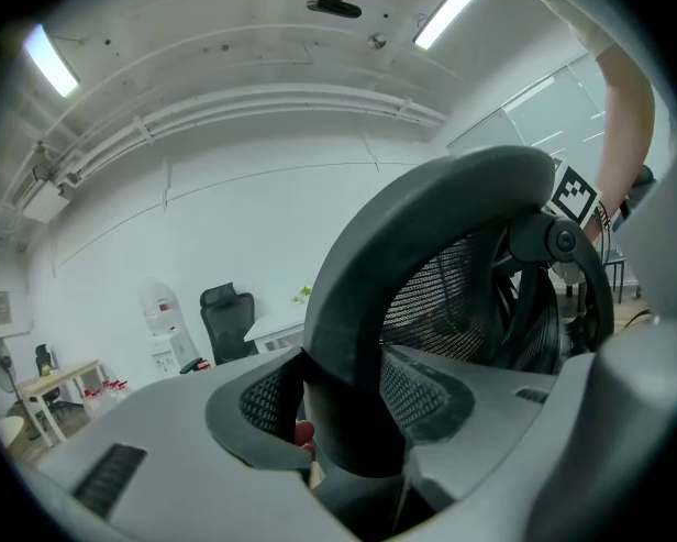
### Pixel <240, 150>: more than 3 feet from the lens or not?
Yes

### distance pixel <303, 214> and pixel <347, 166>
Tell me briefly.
They're about 3.1 feet apart.

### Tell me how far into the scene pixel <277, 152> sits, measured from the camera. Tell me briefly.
Close to 5.7 feet.

